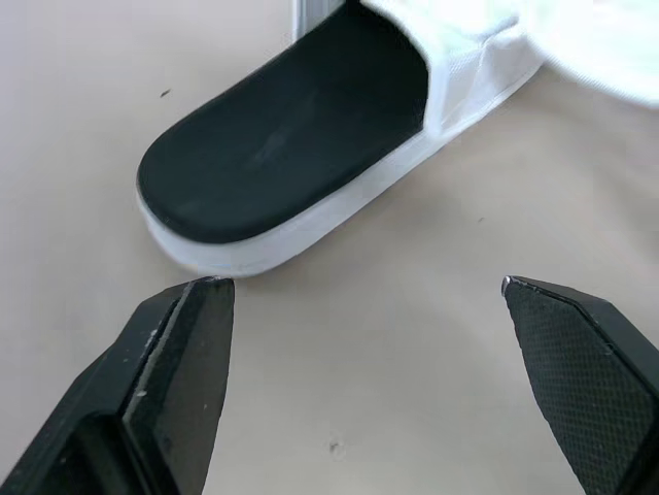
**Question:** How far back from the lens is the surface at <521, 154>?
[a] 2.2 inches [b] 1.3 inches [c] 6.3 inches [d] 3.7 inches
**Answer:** c

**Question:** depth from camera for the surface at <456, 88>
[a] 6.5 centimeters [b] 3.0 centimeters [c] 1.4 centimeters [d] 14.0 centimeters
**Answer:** d

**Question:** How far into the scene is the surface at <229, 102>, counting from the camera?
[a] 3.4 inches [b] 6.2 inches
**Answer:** b

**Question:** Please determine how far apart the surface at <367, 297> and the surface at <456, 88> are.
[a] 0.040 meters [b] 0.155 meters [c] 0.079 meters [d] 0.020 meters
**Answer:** c

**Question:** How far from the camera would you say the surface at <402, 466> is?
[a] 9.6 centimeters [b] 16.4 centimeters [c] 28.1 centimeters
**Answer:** a

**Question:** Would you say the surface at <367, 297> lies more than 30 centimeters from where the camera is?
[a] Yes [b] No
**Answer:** b

